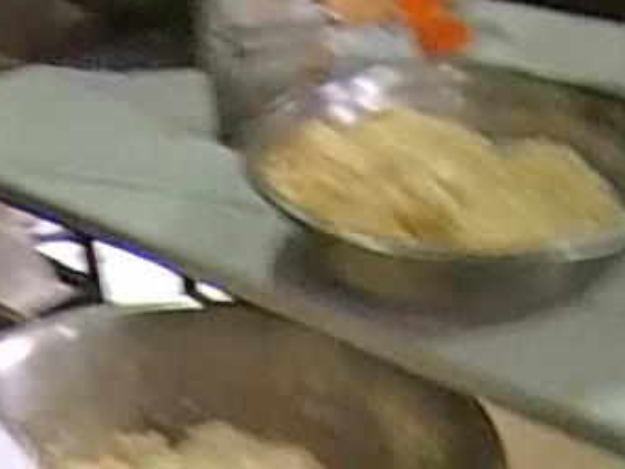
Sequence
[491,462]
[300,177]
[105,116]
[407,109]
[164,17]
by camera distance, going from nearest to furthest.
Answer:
[491,462] < [300,177] < [407,109] < [105,116] < [164,17]

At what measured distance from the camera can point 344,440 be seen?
24.32 inches

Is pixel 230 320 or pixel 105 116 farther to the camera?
pixel 105 116

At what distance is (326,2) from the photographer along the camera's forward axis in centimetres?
77.8

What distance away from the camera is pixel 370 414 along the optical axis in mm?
601

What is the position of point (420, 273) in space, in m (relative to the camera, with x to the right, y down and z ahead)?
(0.052, 0.019, 0.536)

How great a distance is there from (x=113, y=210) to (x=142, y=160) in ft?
0.190

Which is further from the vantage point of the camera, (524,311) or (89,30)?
(89,30)

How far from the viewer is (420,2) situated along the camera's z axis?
35.72 inches

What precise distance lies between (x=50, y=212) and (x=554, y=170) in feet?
1.076

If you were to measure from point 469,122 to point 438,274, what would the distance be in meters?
0.203

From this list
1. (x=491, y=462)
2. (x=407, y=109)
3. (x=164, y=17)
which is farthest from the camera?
(x=164, y=17)

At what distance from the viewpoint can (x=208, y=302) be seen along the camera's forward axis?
651 mm

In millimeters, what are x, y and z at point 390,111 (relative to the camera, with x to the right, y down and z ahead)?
(49, -77, 693)

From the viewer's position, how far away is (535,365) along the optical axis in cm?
55.0

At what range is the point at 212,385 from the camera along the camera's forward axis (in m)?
0.654

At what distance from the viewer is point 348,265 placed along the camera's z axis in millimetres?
573

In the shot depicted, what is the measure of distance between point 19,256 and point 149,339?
94.2 cm

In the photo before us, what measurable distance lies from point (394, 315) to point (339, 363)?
5.7cm

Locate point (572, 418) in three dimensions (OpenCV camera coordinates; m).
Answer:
(0.121, 0.086, 0.511)

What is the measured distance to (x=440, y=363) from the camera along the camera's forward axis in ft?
1.842

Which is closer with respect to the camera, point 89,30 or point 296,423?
point 296,423

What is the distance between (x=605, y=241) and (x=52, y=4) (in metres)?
0.738
